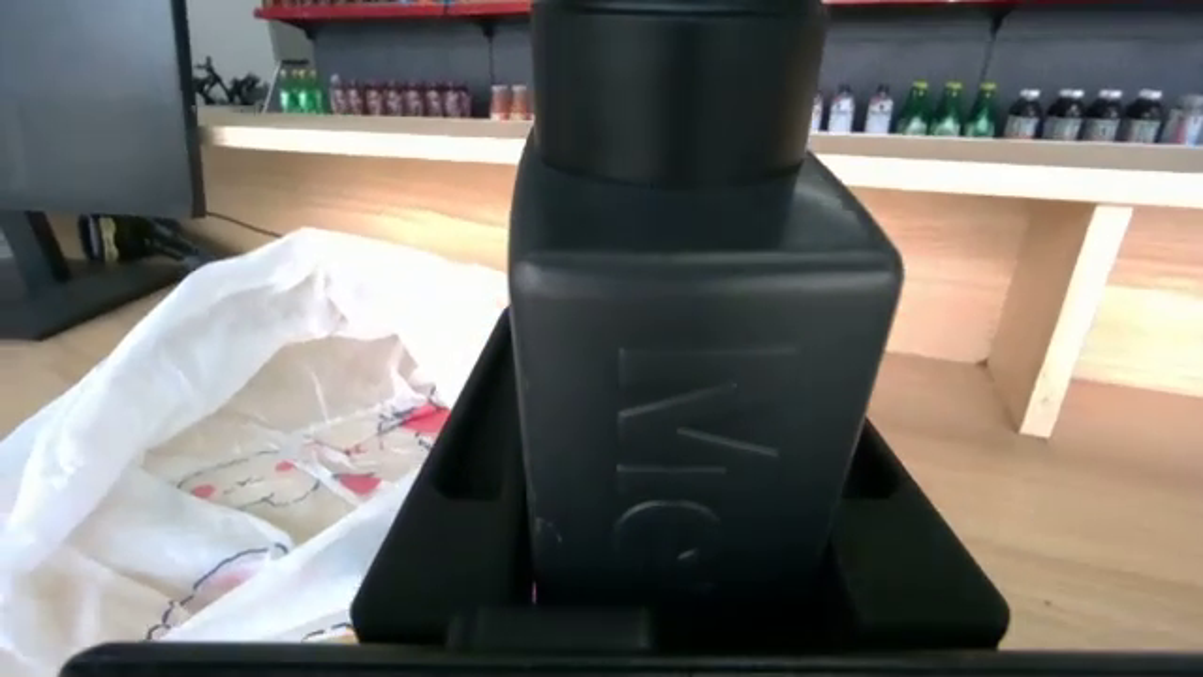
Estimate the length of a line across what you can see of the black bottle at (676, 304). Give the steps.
True size ≈ 3.5 cm
Endpoints: (512, 304), (895, 304)
Apparent size = 895 - 512 = 383 px
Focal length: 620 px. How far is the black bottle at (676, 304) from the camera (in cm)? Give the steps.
Distance from the camera = focal length · true size / apparent size = 620 · 3.5 / 383 = 5.7 cm
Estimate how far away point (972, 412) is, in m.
0.44
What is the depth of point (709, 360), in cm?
5.7
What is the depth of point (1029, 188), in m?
0.36
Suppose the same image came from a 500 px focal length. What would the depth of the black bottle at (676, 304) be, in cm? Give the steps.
Distance from the camera = focal length · true size / apparent size = 500 · 3.5 / 383 = 4.6 cm
